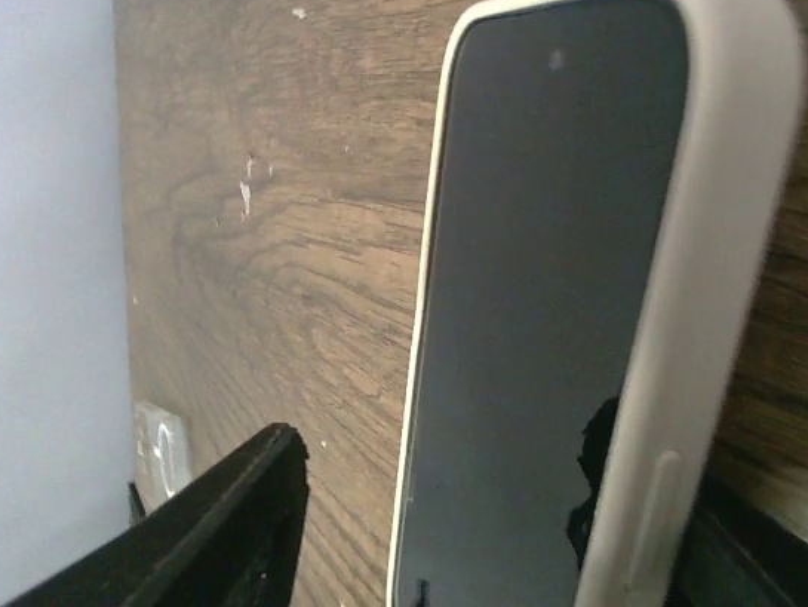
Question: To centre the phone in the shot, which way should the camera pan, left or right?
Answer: right

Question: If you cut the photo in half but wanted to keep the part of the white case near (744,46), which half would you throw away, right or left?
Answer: left

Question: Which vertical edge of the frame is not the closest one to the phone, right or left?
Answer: left

